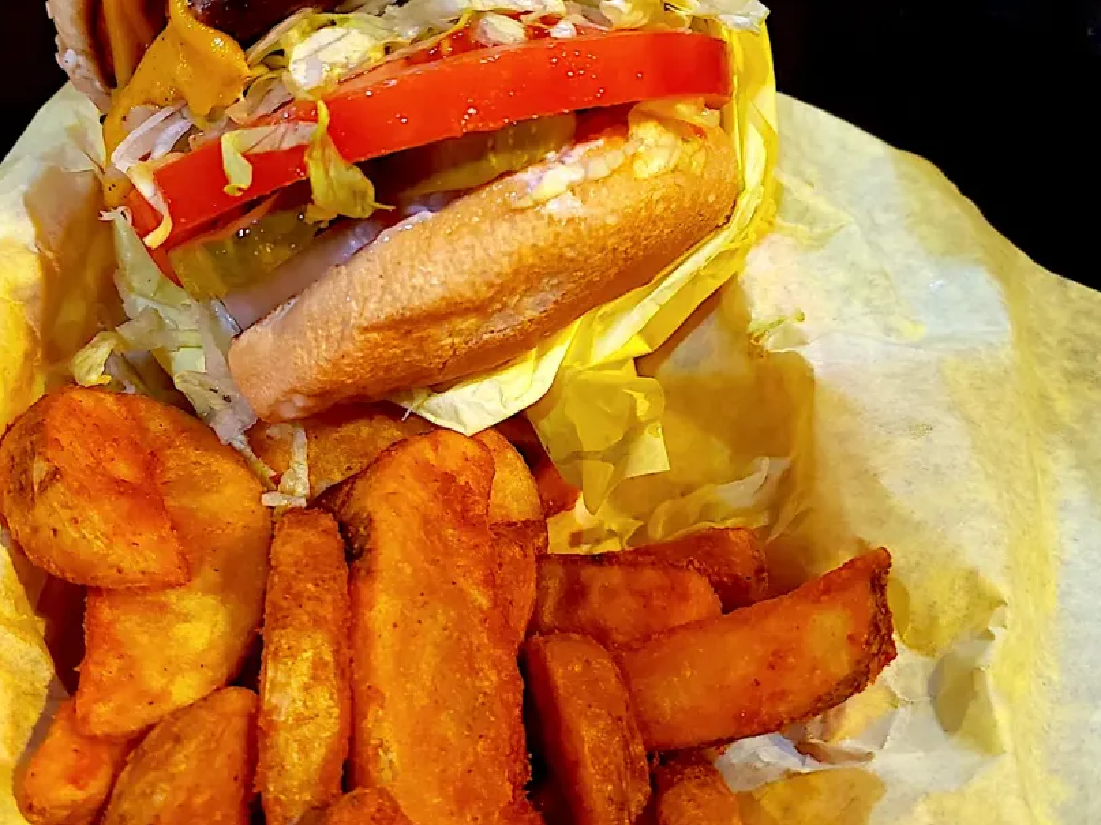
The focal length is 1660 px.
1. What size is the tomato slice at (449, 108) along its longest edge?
roughly 107 millimeters
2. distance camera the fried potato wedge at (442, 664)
roughly 255 millimeters
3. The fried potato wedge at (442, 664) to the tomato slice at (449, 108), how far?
roughly 95 millimeters
